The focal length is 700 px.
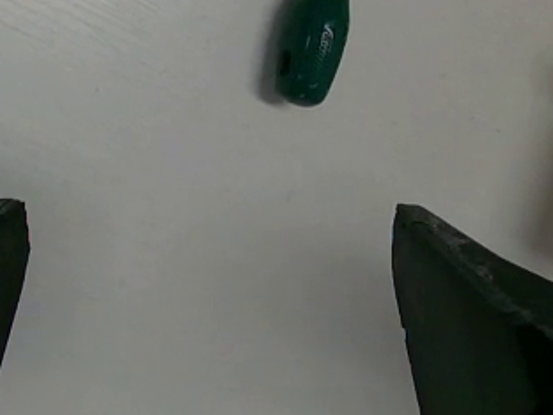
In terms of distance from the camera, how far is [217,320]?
37.0 centimetres

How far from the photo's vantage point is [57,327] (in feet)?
1.048

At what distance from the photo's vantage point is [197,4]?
31.0cm

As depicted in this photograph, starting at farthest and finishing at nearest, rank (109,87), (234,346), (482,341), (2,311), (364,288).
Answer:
1. (364,288)
2. (234,346)
3. (109,87)
4. (2,311)
5. (482,341)

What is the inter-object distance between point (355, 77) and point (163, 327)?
0.540 feet

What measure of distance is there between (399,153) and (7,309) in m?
0.302

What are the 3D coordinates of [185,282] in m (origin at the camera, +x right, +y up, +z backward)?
(-0.046, -0.037, -0.353)

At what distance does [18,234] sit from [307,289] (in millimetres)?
264

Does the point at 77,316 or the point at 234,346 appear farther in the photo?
the point at 234,346

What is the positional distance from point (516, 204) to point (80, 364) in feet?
1.005

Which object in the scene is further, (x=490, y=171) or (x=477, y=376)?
(x=490, y=171)

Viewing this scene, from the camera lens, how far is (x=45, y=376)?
1.062ft

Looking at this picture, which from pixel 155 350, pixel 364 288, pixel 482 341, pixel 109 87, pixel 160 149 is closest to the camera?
pixel 482 341

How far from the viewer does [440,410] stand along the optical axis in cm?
11.9

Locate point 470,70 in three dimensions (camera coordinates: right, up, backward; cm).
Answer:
(11.7, 8.3, -42.2)

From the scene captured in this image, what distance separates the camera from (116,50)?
296 millimetres

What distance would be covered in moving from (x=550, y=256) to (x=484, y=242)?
78 mm

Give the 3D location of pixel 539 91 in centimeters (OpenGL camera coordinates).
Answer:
(17.3, 7.7, -46.3)

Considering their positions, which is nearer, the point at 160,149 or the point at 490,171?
the point at 160,149

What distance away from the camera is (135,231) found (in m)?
0.328

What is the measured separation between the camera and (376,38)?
0.374m

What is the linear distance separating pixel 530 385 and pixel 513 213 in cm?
42.4

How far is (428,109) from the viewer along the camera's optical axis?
1.349ft
